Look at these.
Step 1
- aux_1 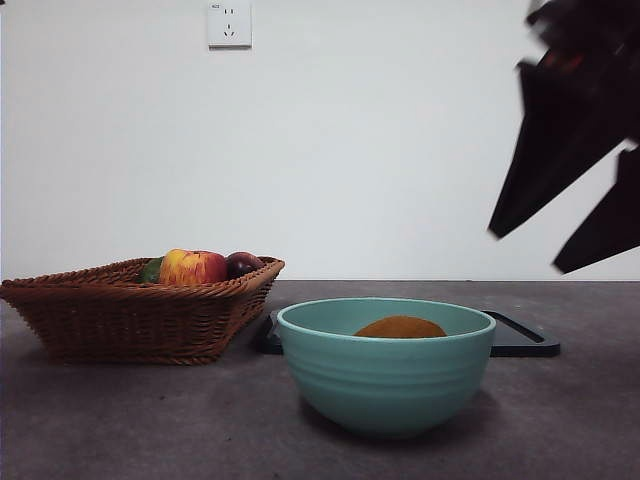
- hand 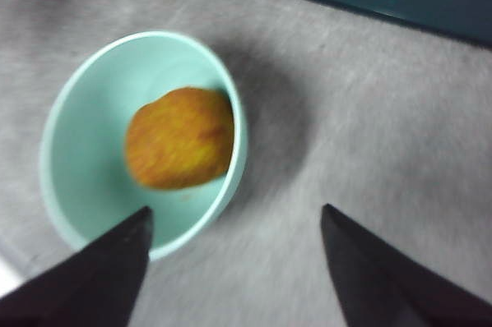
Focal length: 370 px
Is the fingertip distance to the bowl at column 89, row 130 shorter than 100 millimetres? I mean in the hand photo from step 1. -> No.
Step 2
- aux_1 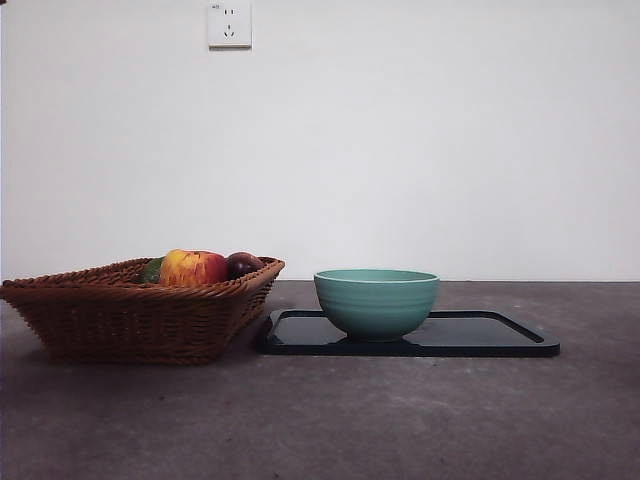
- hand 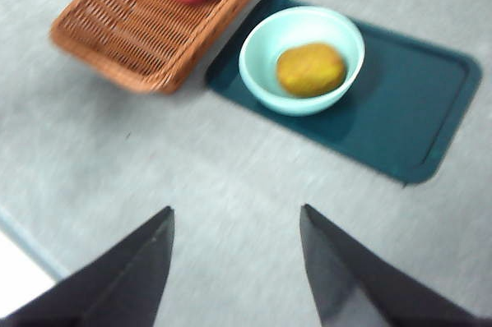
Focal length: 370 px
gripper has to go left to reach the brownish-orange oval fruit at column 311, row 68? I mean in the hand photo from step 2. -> No.
